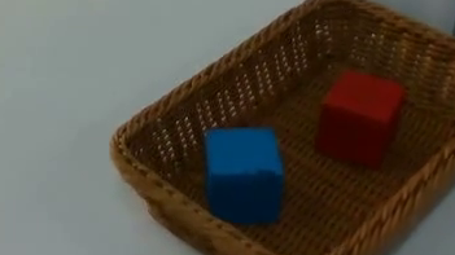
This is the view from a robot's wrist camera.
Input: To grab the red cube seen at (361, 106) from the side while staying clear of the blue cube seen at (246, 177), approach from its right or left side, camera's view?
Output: right
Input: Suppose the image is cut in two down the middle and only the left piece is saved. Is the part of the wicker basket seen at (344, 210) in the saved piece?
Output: no
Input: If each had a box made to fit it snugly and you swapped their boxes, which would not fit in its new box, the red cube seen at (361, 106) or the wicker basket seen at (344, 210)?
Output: the wicker basket
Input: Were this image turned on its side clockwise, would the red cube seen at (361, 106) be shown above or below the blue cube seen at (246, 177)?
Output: below
